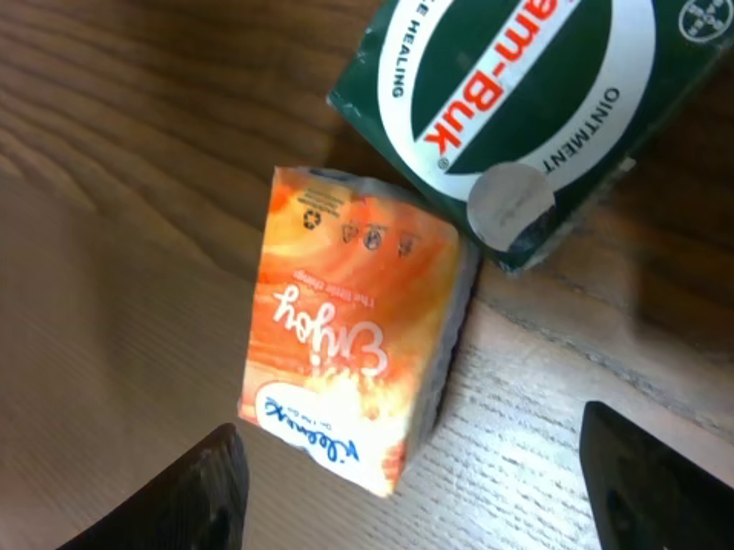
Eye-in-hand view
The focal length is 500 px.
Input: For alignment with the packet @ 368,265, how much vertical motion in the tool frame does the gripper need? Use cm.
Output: 2.8 cm up
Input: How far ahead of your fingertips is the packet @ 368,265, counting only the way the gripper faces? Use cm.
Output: ~2.8 cm
